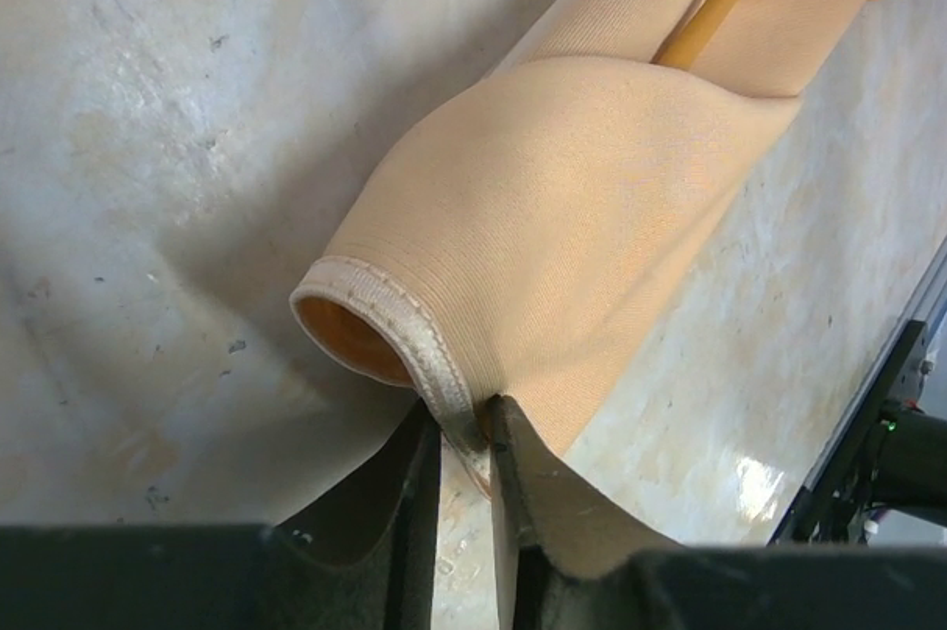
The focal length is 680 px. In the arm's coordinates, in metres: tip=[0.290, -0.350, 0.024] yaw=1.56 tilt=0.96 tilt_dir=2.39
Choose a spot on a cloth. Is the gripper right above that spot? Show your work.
Cloth: at (489, 287)
Spot straight below the gripper: (439, 404)
Gap right in the picture: about -0.005 m (as if seen from straight overhead; perspective puts the point's pixel right of the landing spot)
Gap up in the picture: about 0.030 m
Picture right, in the arm's axes = (cos(yaw), sin(yaw)) = (cos(1.56), sin(1.56)) = (0.011, 1.000)
Picture up, in the arm's axes = (-sin(yaw), cos(yaw)) = (-1.000, 0.011)
Move = gap right * picture right + gap up * picture up = -0.005 * (0.011, 1.000) + 0.030 * (-1.000, 0.011) = (-0.030, -0.005) m
New position = tip + move = (0.290, -0.350) + (-0.030, -0.005) = (0.260, -0.355) m
Distance to move = sqrt((-0.030)^2 + (-0.005)^2) = 0.030 m
Lined up (within 0.02 m)? 0.030 >= 0.02, so no
